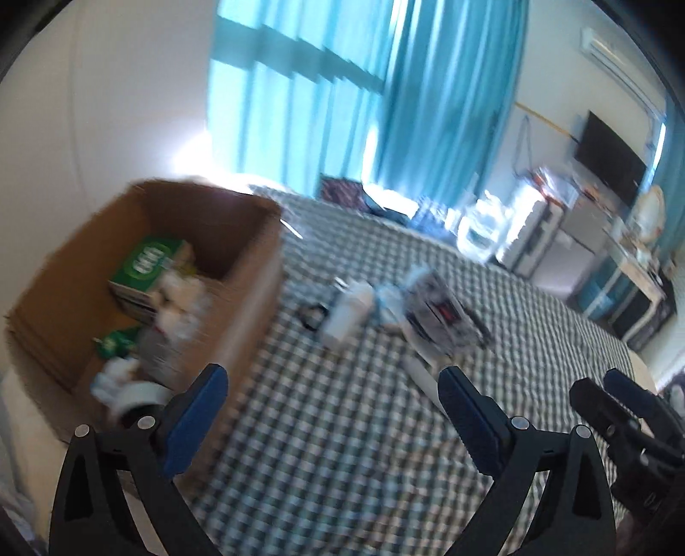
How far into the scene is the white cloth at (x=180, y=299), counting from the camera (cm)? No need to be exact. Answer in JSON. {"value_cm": 25}
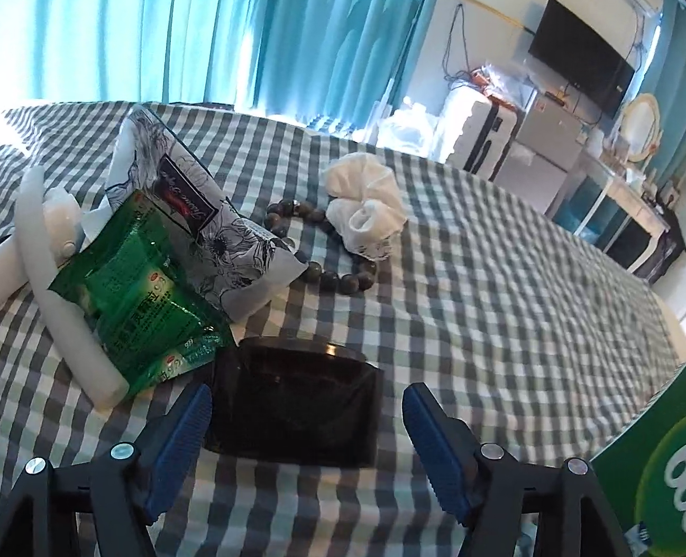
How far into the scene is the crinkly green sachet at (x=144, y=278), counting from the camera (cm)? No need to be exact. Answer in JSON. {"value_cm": 12}
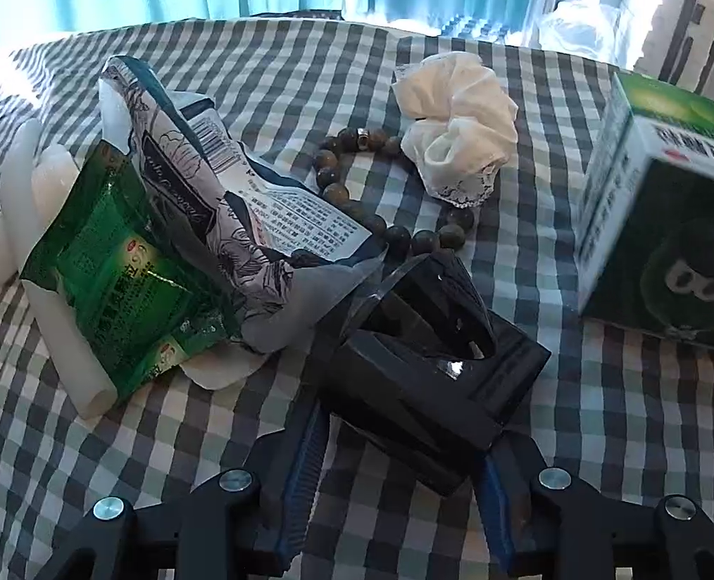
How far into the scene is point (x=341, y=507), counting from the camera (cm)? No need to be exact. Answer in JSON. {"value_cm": 12}
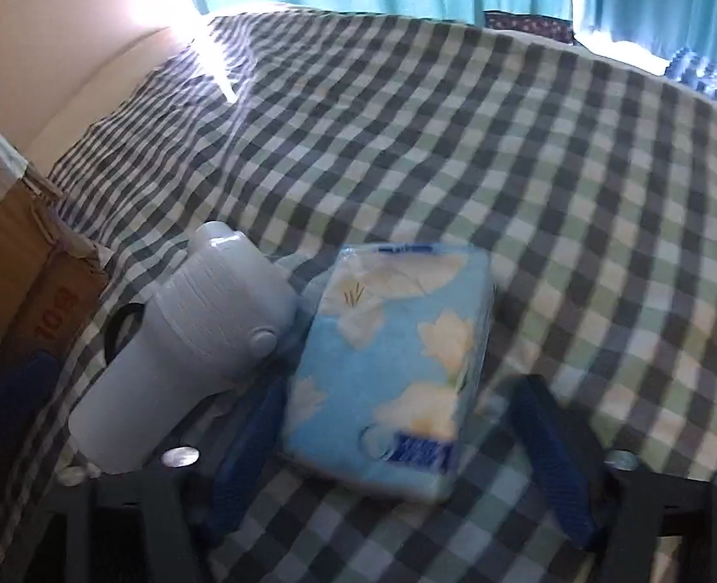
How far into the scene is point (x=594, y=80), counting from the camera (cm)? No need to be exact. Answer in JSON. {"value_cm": 15}
